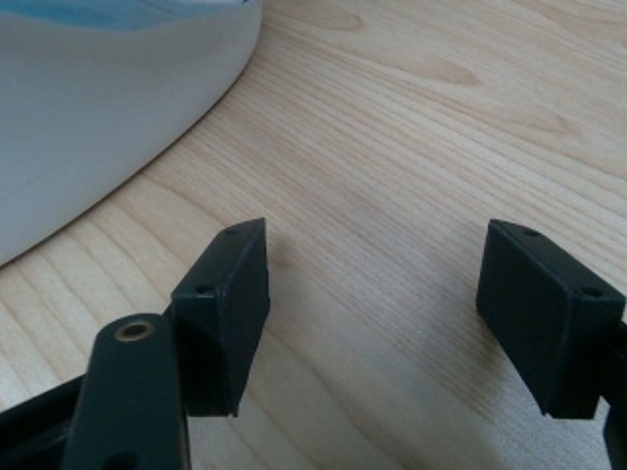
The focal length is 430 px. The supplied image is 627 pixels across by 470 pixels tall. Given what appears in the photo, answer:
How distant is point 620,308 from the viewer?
6.3 centimetres

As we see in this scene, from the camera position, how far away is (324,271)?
11.4 centimetres

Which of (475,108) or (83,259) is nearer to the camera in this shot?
(83,259)

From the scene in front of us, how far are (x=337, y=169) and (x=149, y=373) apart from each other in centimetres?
8.7

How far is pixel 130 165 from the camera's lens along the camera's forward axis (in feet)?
0.416

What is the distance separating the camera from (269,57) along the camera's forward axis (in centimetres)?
15.8

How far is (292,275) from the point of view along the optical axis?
11.4cm

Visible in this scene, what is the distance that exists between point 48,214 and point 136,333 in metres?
0.067

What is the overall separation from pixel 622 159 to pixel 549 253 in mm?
78

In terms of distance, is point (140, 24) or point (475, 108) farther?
point (475, 108)

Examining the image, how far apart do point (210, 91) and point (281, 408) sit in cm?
9.8

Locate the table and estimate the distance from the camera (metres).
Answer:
(526, 108), 0.139 metres

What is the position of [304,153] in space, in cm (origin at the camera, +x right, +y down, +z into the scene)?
(-0.3, -2.6, 13.4)

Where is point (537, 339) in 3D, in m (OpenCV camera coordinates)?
(0.039, 0.018, 0.072)

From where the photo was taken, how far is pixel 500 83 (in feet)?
0.476

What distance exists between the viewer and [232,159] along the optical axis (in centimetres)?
13.5

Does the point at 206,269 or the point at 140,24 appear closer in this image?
the point at 206,269

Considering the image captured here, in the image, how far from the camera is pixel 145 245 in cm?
12.1
